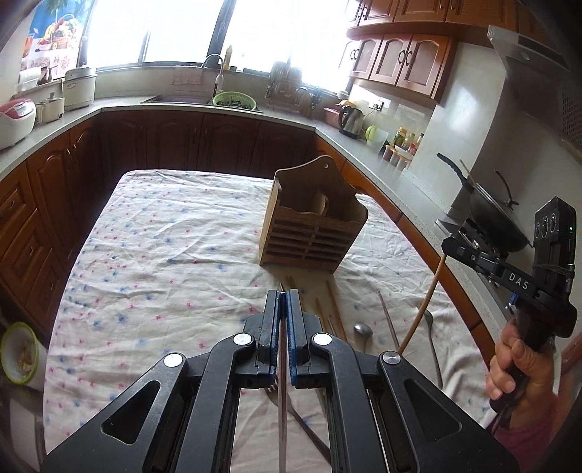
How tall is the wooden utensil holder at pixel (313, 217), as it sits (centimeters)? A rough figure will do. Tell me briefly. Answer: I'd say 16 cm.
